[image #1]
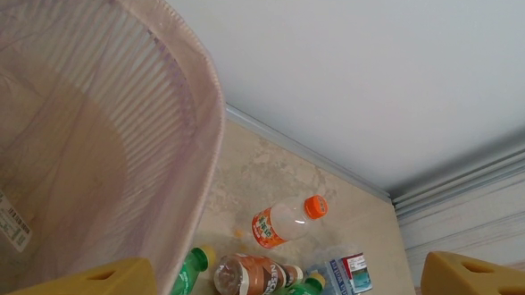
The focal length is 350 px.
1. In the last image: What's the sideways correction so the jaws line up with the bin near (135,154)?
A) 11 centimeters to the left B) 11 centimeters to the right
A
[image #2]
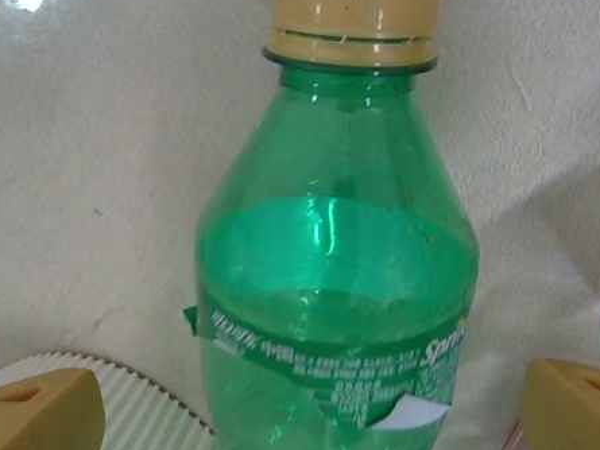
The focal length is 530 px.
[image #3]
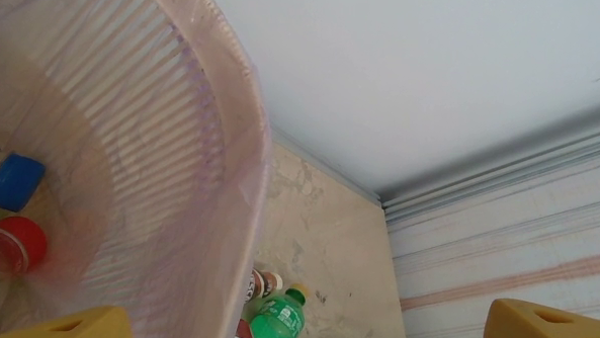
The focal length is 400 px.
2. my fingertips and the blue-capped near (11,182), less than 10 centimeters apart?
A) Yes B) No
B
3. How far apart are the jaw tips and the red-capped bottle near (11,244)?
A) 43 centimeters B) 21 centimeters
B
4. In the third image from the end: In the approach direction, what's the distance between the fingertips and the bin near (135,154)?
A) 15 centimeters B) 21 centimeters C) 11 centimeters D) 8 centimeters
A
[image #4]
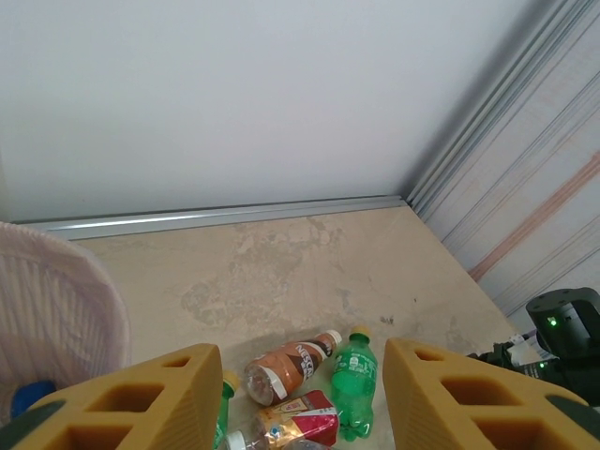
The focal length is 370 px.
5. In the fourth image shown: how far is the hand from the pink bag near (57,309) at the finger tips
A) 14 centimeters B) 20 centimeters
B
